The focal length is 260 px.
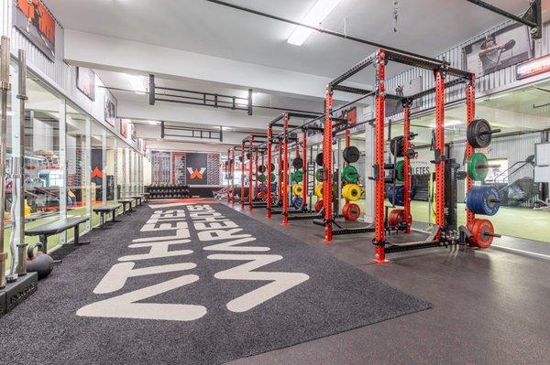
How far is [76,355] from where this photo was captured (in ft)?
4.70

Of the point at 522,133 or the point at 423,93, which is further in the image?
the point at 522,133

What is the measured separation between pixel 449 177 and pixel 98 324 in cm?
455

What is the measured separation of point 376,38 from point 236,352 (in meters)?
5.07

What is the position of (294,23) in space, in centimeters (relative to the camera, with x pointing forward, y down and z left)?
(337, -205, -25)

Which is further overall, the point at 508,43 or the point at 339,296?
the point at 508,43

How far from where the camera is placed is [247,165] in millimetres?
18406

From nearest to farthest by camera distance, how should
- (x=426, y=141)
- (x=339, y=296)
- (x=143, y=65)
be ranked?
(x=339, y=296) < (x=143, y=65) < (x=426, y=141)

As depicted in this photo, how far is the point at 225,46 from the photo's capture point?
15.9 ft

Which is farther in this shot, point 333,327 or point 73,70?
point 73,70

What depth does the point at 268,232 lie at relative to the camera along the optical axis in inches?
192

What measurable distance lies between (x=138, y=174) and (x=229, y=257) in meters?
9.99

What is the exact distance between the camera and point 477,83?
420 cm

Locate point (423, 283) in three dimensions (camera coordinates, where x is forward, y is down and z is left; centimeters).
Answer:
(252, 97, -142)

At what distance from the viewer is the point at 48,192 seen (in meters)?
7.17

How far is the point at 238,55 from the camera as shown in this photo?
523cm

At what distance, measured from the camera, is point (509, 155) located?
10.6 meters

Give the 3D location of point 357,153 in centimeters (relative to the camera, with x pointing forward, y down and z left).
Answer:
(564, -63, -179)

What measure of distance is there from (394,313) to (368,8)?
3.93m

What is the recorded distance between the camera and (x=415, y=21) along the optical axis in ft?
13.3

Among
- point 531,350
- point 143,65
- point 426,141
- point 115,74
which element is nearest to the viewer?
point 531,350

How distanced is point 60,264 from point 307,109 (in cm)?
755

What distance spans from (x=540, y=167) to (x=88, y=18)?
12.5m
